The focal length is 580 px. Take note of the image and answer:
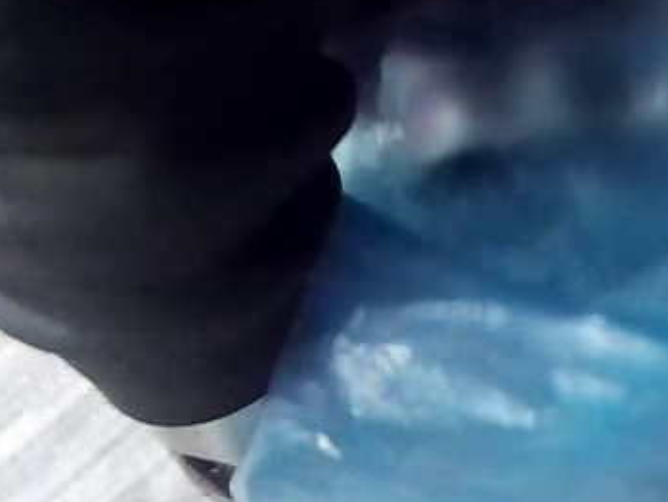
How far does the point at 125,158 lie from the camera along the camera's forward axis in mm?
111

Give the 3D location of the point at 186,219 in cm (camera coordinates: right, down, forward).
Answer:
(-2.9, -0.6, 12.1)

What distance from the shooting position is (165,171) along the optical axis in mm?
115

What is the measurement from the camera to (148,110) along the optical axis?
0.108 meters

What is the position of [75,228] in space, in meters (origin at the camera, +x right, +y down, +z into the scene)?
(-0.048, -0.004, 0.117)

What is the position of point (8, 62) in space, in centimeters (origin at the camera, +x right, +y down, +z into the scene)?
(-4.9, -2.8, 9.8)

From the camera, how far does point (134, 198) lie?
0.115 m

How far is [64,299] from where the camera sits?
0.418 feet

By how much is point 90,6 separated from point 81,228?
0.129 ft

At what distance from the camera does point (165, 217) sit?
0.391 feet

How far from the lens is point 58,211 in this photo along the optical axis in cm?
11.4

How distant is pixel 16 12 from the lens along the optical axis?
101 mm

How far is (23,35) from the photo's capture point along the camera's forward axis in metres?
0.097
